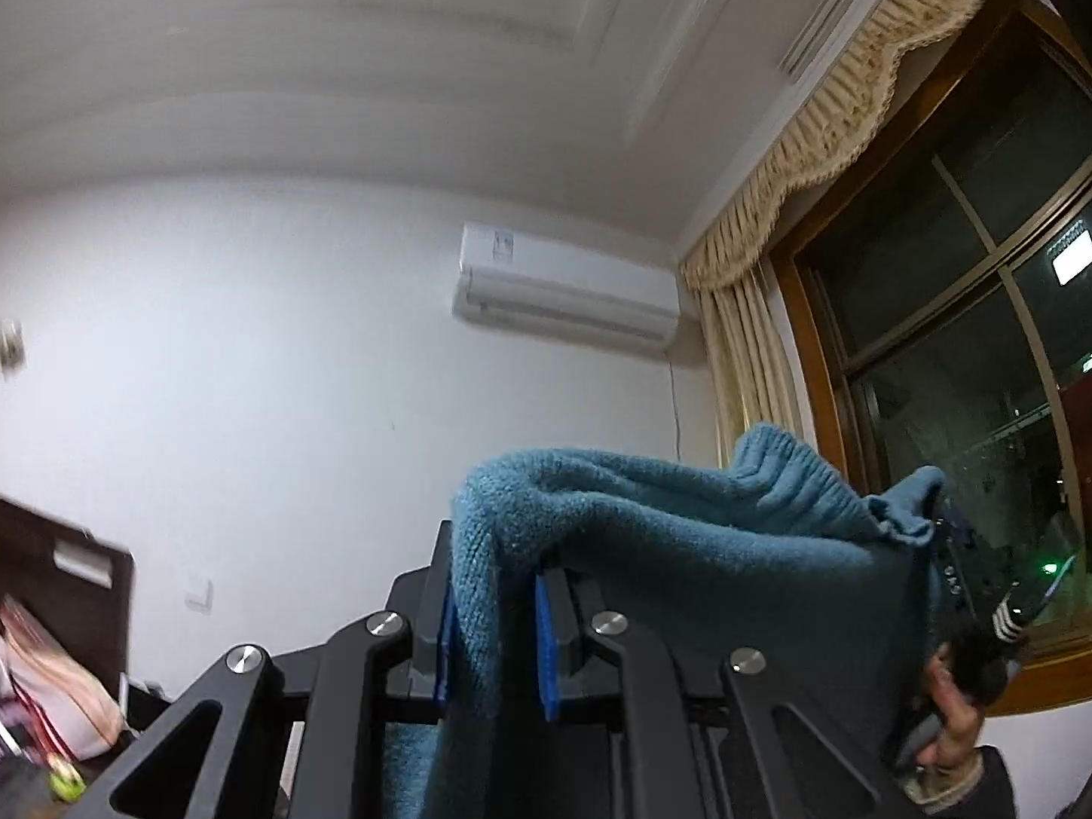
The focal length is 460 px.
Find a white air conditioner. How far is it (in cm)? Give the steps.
Position in the image: (564, 304)
Opposite edges: (559, 339), (577, 245)
Apparent size = sqrt((577 - 559)^2 + (339 - 245)^2) = 96 px
Real size: about 34.8 cm
Distance from the camera = focal length * real size / apparent size = 460 * 34.8 / 96 = 166.7 cm
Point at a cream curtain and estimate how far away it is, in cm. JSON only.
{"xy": [747, 352], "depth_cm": 147.8}
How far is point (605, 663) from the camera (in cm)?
7.2
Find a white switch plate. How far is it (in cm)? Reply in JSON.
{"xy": [199, 596], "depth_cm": 108.5}
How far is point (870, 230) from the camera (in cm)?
111.6
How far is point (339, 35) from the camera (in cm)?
107.3
